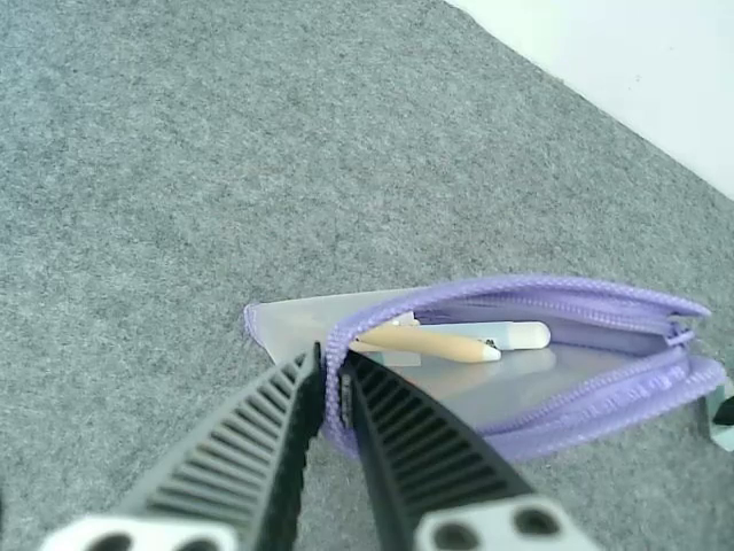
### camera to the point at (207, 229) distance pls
Estimated at 32.0cm.

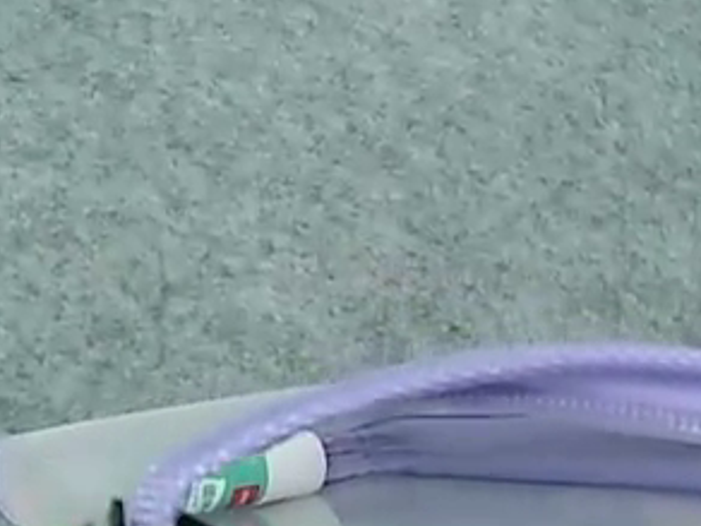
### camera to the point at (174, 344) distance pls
Estimated at 33.4cm.

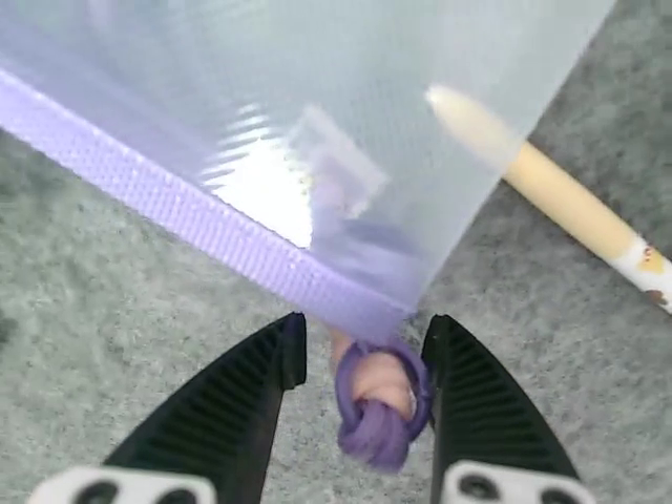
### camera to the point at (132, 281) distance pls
Estimated at 14.8cm.

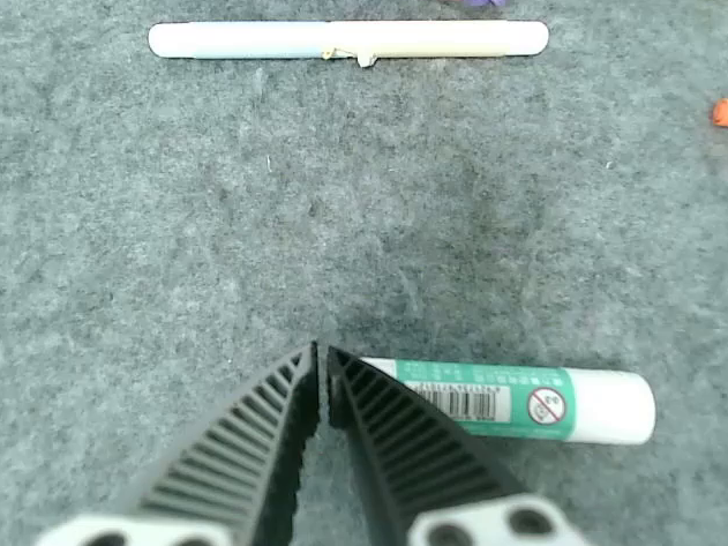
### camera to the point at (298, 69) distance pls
Estimated at 18.8cm.

